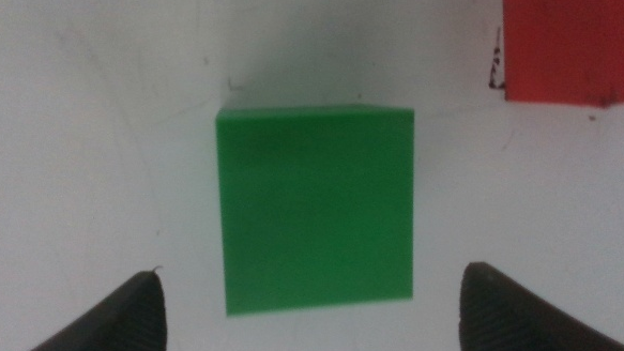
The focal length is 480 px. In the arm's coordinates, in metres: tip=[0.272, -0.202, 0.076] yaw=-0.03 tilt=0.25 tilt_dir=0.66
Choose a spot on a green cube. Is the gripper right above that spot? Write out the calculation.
Green cube: at (317, 207)
Going straight down, the gripper lands at: (298, 279)
Error right in the picture ≈ 0.006 m
Error up in the picture ≈ 0.020 m
Picture right, in the arm's axes = (cos(yaw), sin(yaw)) = (cos(-0.03), sin(-0.03)) = (1.000, -0.030)
Picture up, in the arm's axes = (-sin(yaw), cos(yaw)) = (0.030, 1.000)
Move = error right * picture right + error up * picture up = 0.006 * (1.000, -0.030) + 0.020 * (0.030, 1.000) = (0.007, 0.020) m
Goal = tip + move = (0.272, -0.202) + (0.007, 0.020) = (0.279, -0.182) m
Length of the move = sqrt(0.007^2 + 0.020^2) = 0.021 m
Lined up (within 0.02 m)? 0.021 >= 0.02, so no
